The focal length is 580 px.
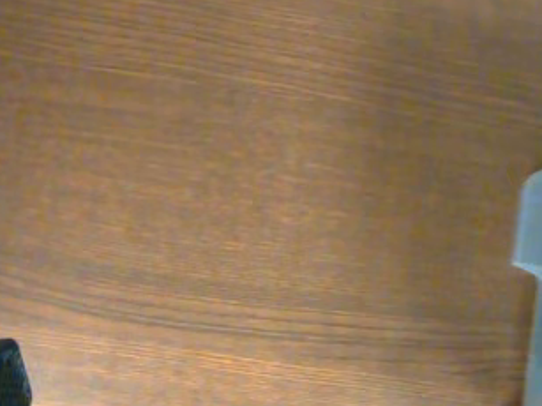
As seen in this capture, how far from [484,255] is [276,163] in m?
0.157

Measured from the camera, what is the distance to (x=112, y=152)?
39.5cm

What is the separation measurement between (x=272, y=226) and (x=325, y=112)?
0.286 feet

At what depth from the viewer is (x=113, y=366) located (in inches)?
15.43

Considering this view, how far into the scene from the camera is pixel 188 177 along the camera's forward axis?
0.394 meters

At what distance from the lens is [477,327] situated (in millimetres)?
390

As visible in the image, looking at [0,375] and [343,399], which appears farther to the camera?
[343,399]

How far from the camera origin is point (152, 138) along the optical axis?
39.5 cm

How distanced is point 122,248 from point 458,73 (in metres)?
0.261

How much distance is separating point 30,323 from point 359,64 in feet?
0.923

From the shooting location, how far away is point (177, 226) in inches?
15.50

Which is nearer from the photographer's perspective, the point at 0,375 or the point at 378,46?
the point at 0,375

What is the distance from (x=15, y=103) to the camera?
0.397 meters

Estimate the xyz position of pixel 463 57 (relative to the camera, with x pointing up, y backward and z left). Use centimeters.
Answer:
(10.4, -39.4, -13.7)

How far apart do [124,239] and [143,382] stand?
9.5 cm

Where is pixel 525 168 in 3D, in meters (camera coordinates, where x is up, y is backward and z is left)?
(0.024, -0.392, -0.180)

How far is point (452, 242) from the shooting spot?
391 mm

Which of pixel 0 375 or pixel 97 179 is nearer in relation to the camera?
pixel 0 375

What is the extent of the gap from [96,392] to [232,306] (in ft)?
0.342

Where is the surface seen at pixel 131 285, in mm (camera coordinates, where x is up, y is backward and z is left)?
(-54, -393, 92)

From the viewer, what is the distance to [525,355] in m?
0.389
